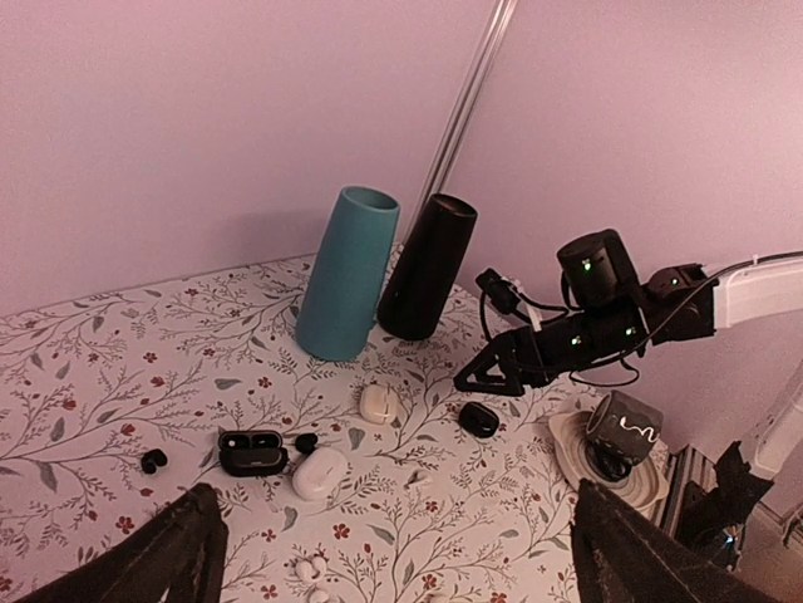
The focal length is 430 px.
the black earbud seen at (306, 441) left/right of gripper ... left
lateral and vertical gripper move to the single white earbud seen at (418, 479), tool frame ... 2.2 centimetres to the right / 27.9 centimetres down
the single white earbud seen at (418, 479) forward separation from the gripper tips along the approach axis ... 24.5 centimetres
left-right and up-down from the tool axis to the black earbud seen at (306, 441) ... 9.6 centimetres to the left / 23.2 centimetres down
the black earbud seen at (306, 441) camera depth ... 42.3 centimetres
